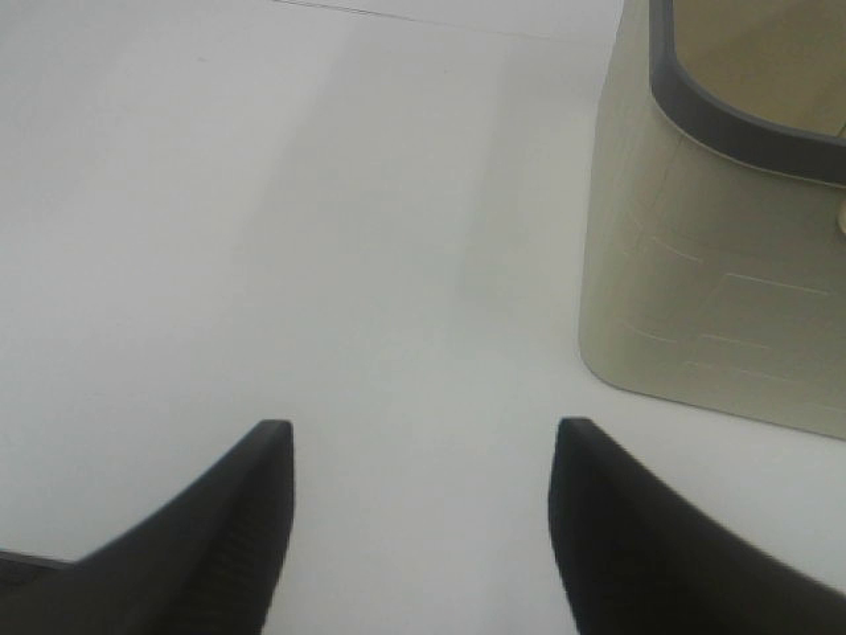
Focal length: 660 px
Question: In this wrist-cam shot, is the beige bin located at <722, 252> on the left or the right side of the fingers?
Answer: Right

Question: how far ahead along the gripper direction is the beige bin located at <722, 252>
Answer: 0.191 m

